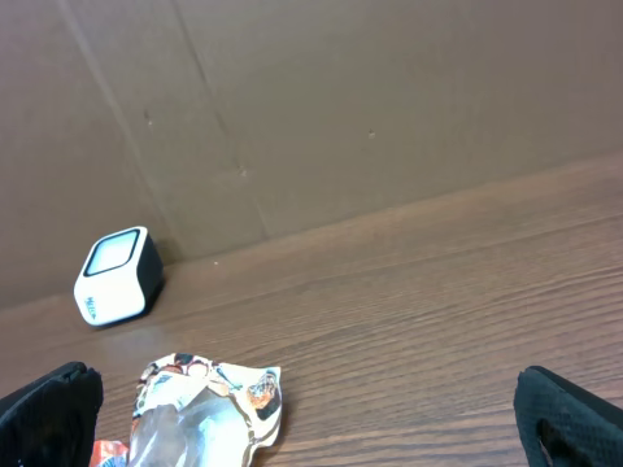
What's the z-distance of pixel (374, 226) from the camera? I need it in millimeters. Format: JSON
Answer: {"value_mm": 591}
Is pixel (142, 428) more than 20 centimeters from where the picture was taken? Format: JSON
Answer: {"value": true}
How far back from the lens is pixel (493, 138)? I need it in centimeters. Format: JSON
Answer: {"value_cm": 57.7}
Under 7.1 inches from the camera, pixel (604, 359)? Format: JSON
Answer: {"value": false}
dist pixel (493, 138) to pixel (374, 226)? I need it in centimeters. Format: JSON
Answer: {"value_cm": 20.5}
